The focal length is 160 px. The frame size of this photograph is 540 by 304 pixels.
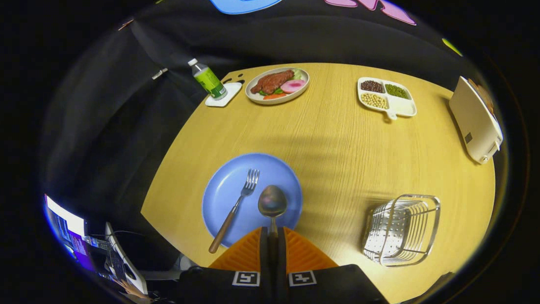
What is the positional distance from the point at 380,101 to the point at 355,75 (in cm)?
17.9

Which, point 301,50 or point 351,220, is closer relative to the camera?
point 351,220

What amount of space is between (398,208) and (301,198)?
147 mm

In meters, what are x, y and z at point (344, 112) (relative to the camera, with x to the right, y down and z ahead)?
(0.170, -0.110, 0.337)

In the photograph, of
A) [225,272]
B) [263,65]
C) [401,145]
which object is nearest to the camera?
[225,272]

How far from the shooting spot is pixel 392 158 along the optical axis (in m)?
0.240

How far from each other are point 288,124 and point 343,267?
0.346 m

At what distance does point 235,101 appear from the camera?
1.663 feet

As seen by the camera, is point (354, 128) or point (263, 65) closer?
point (354, 128)

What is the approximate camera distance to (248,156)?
1.039ft

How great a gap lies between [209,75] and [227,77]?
26.5 centimetres

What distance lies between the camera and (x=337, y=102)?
361mm

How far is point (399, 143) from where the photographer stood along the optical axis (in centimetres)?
24.8

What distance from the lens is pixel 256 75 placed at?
596 millimetres

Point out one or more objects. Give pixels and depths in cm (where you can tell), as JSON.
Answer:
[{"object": "wire cutlery holder", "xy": [402, 229]}, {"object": "table", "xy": [344, 145], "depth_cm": 29.3}, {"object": "blue plate", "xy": [221, 199], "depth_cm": 30.5}, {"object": "green bottle", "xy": [208, 79], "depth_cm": 46.8}, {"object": "white toaster", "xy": [477, 118]}, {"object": "spoon", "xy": [272, 202]}]

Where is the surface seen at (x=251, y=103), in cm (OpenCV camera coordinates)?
(-5.5, -16.8, 46.8)

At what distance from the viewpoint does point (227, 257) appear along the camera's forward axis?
80 mm

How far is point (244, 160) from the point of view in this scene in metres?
0.321
